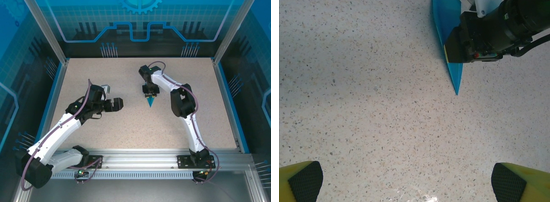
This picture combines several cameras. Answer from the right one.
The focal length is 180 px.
Q: how far are the fingertips from the plane at (450, 24) (centimetres)? Return JSON. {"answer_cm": 33.8}
